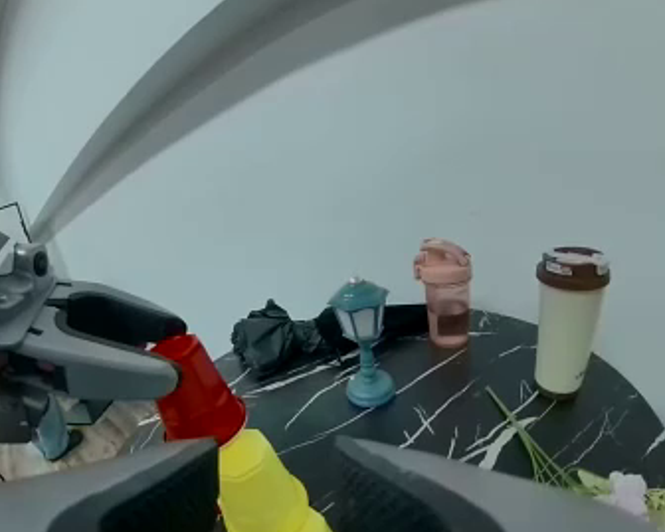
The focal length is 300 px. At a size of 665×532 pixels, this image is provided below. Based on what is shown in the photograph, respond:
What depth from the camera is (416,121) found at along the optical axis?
59.2 centimetres

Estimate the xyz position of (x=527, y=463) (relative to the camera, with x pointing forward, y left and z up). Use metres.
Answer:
(0.274, -0.229, -0.212)

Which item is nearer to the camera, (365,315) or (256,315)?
(365,315)

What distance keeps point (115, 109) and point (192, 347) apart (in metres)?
1.014

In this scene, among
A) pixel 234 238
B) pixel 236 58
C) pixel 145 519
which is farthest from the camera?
pixel 234 238

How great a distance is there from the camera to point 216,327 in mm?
1150

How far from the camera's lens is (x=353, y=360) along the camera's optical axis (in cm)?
54.5

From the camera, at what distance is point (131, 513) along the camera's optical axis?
0.049 meters

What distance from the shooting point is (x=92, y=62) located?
0.734m

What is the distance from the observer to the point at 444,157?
594 mm

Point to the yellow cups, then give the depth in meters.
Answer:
(280,519), 0.175 meters

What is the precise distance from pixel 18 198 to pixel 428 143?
321.1 cm

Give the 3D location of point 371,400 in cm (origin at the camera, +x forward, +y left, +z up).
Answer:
(41.5, -6.1, -19.6)

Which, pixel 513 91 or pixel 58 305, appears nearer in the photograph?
pixel 58 305

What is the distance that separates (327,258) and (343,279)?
7.2cm

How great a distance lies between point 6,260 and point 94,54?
1.127m

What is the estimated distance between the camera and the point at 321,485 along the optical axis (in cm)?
29.6

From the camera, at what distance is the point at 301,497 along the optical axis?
0.199 metres
